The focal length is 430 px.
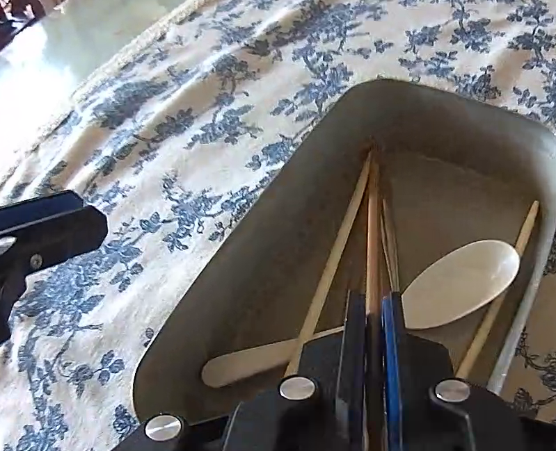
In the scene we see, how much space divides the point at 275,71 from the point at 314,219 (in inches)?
6.37

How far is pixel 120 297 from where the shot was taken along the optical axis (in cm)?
24.5

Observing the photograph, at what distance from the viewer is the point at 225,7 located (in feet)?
1.43

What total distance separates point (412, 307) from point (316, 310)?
4.7 centimetres

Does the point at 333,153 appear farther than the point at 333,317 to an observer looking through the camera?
Yes

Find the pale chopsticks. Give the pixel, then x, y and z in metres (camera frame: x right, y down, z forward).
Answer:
(337, 246), at (0.031, 0.011, 0.225)

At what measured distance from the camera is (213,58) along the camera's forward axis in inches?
14.62

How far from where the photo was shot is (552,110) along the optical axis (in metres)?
0.25

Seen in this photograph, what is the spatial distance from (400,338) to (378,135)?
6.67 inches

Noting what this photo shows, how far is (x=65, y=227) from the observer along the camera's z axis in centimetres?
15.4

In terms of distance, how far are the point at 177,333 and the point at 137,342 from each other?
69mm

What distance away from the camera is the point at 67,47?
0.49 metres

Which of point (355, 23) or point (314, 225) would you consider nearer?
point (314, 225)

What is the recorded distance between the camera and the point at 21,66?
1.671ft

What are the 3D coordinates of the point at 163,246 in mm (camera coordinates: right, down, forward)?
(-71, 13, 258)

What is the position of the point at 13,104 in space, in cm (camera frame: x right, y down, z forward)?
(-33.5, -13.7, 44.1)

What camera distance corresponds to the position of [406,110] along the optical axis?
8.85 inches

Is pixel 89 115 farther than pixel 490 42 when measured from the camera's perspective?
Yes
